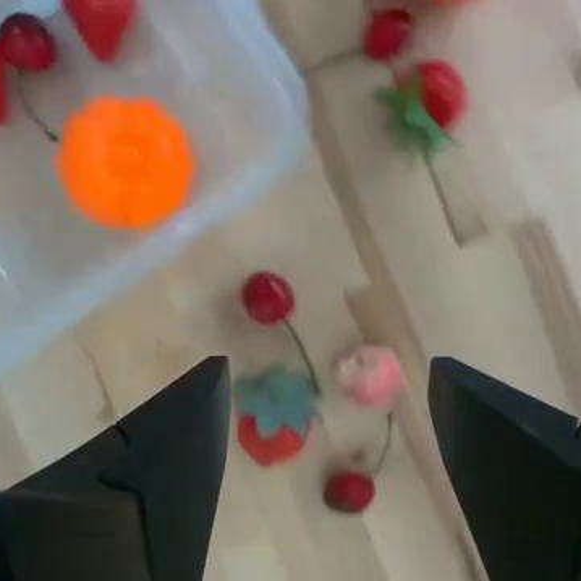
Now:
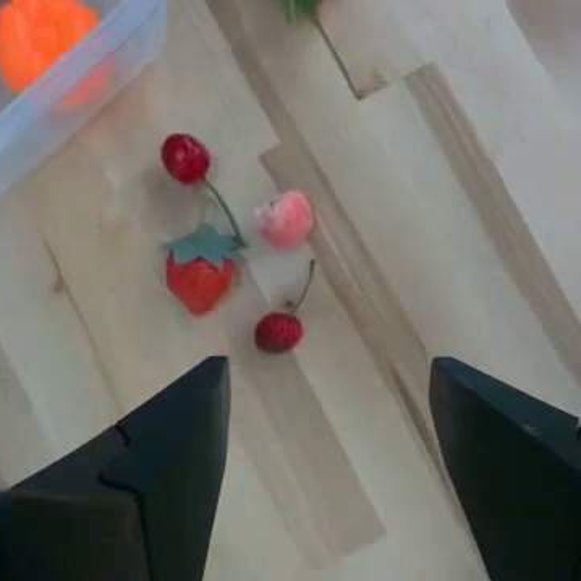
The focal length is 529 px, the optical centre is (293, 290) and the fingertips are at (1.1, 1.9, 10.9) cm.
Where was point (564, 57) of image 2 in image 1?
out of view
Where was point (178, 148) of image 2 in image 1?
[262, 289]
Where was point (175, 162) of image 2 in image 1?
[256, 304]
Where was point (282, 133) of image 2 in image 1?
[372, 272]
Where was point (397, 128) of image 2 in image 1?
[494, 280]
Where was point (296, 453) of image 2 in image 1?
out of view
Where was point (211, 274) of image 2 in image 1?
[291, 439]
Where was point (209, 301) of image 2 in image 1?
[279, 457]
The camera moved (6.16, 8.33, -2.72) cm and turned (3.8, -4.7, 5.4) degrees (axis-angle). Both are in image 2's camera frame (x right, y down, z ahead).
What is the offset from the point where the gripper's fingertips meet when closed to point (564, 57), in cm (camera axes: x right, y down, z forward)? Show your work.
Same point in image 1: out of view, so can't triangulate
Depth by eye ≈ 25.9 cm
Right of the camera ≈ 13.4 cm
Down from the camera ≈ -11.5 cm
Offset = (right, down, depth) - fingertips = (13.4, -11.5, 25.9) - (1.1, 1.9, 10.9) = (12.3, -13.4, 15.0) cm
Between the fingers? no
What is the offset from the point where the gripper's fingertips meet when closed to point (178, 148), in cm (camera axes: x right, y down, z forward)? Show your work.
Same point in image 1: (262, 289)
Lens distortion: small
Without the rotation = (262, 289) rotated by (-3.8, 4.7, -5.4) degrees = (307, 325)
Disparity in y = 325 - 148 = 177 px
Pixels from centre = 325 - 290 = 35 px
Depth = (focal length × move down - pixels from centre × move ahead) / disparity = (529 × 8.33 - 35 × (-2.72)) / 177 = (4406.57 - (-95.2)) / 177 = 4501.77 / 177 = 25.4 cm
Right of the camera = (x - centre x) × depth / focal length = (178 - 293) × 25.4 / 529 = -5.5 cm
Down from the camera = (y - centre y) × depth / focal length = (148 - 290) × 25.4 / 529 = -6.8 cm
Offset = (right, down, depth) - fingertips = (-5.5, -6.8, 25.4) - (1.1, 1.9, 10.9) = (-6.6, -8.7, 14.5) cm
Between the fingers? no
